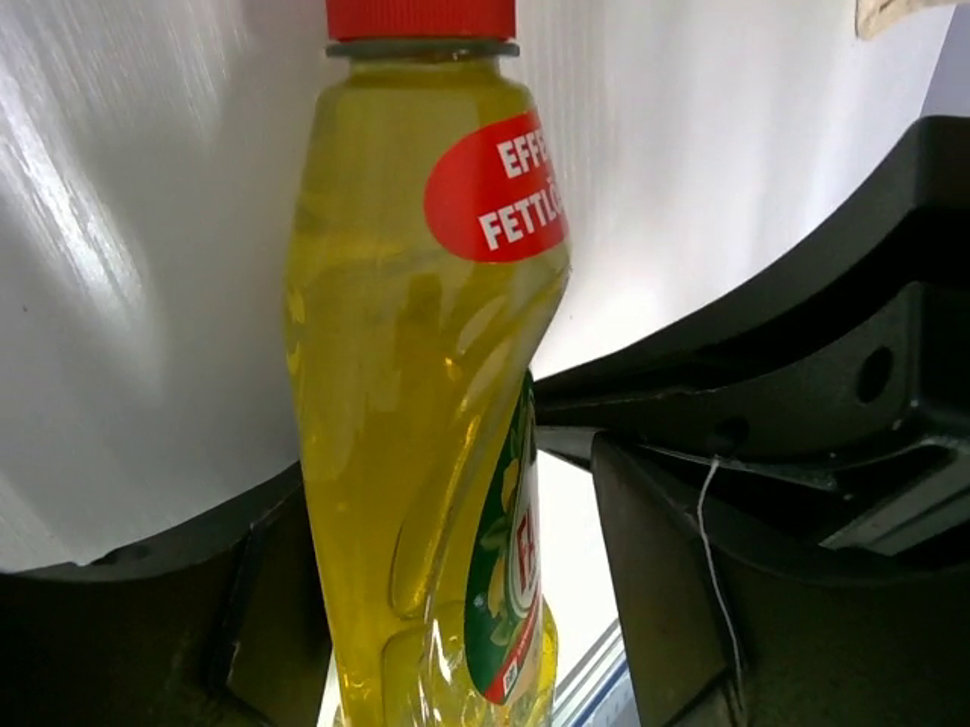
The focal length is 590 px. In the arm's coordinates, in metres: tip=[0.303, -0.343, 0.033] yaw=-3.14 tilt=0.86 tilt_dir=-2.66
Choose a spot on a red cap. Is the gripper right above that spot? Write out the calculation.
Red cap: pixel (352, 23)
Where the gripper would land: (422, 411)
Gap right in the image ≈ -0.033 m
Gap up in the image ≈ 0.092 m
Image right, in the arm's axes = (cos(yaw), sin(yaw)) = (cos(-3.14), sin(-3.14)) = (-1.000, -0.002)
Image up, in the arm's axes = (-sin(yaw), cos(yaw)) = (0.002, -1.000)
Move = gap right * image right + gap up * image up = -0.033 * (-1.000, -0.002) + 0.092 * (0.002, -1.000) = (0.033, -0.092) m
Goal = tip + move = (0.303, -0.343) + (0.033, -0.092) = (0.336, -0.435) m
Distance to move = sqrt(0.033^2 + (-0.092)^2) = 0.098 m
Lined up (within 0.02 m)? 0.098 >= 0.02, so no
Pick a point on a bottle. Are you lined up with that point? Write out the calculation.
Bottle: pixel (429, 261)
Where the gripper would land: (422, 411)
Gap right in the image ≈ -0.039 m
Gap up in the image ≈ 0.065 m
Image right, in the arm's axes = (cos(yaw), sin(yaw)) = (cos(-3.14), sin(-3.14)) = (-1.000, -0.002)
Image up, in the arm's axes = (-sin(yaw), cos(yaw)) = (0.002, -1.000)
Move = gap right * image right + gap up * image up = -0.039 * (-1.000, -0.002) + 0.065 * (0.002, -1.000) = (0.039, -0.065) m
Goal = tip + move = (0.303, -0.343) + (0.039, -0.065) = (0.342, -0.408) m
Distance to move = sqrt(0.039^2 + (-0.065)^2) = 0.076 m
Lined up (within 0.02 m)? 0.076 >= 0.02, so no
